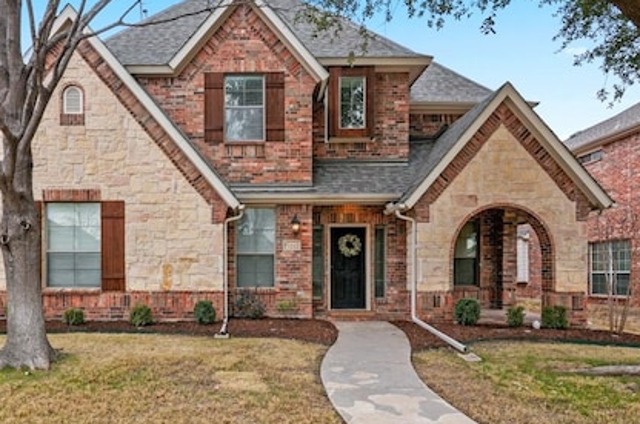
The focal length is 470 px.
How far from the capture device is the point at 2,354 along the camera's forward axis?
5975 millimetres

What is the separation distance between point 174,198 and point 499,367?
278 inches

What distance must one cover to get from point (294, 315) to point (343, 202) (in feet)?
9.69

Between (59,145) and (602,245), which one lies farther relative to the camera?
(602,245)

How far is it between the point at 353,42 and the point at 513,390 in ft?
33.3

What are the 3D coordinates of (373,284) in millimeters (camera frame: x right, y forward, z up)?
(1278, 11982, -1865)

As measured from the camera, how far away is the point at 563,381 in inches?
262

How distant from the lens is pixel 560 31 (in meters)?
10.7

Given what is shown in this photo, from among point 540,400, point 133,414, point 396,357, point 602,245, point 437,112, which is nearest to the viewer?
point 133,414

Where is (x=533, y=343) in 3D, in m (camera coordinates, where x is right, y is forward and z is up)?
(4.01, 9.46, -2.55)

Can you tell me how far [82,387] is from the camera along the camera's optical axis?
17.5 ft

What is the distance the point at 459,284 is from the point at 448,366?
5.93 meters

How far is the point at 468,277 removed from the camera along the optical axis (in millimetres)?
13120

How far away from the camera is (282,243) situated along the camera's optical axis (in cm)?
1121

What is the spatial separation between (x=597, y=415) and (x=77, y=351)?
714 centimetres

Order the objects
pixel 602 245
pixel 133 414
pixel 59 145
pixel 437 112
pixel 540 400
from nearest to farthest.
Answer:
pixel 133 414
pixel 540 400
pixel 59 145
pixel 437 112
pixel 602 245

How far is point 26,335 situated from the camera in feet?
19.9

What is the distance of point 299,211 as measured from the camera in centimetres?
1129

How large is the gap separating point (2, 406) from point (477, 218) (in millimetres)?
11640

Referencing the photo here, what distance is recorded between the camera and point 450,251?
1107 cm

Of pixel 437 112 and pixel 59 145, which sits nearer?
pixel 59 145

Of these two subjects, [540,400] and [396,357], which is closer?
[540,400]

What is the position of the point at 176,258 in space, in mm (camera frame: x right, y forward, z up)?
(-3251, 10125, -1058)
